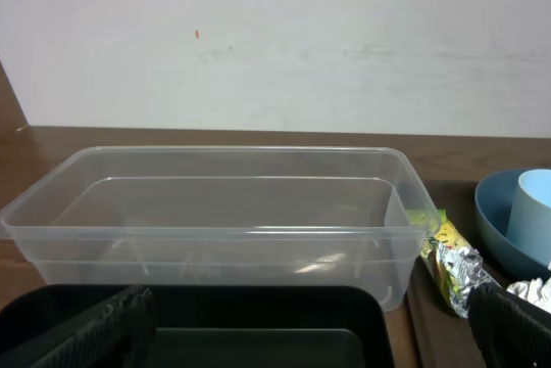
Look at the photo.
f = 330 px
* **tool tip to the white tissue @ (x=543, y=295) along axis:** 108 millimeters
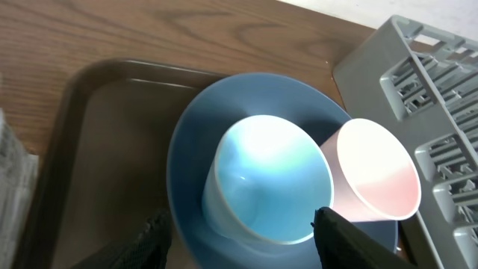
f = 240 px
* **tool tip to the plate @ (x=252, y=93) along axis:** 158 millimeters
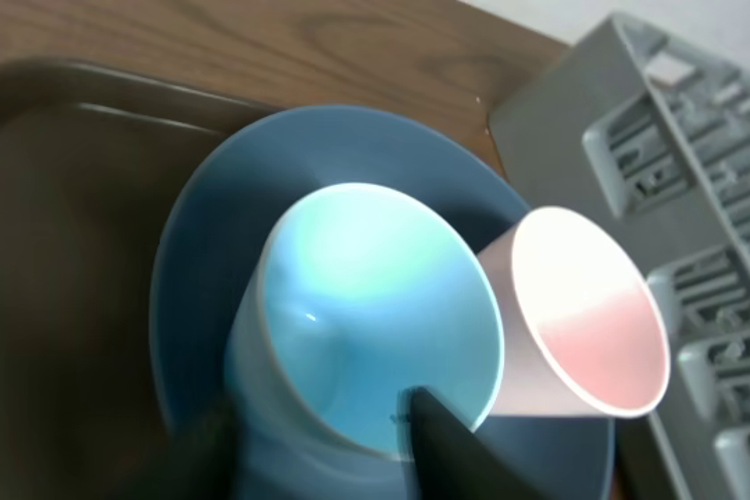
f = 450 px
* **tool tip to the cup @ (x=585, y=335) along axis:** 77 millimeters
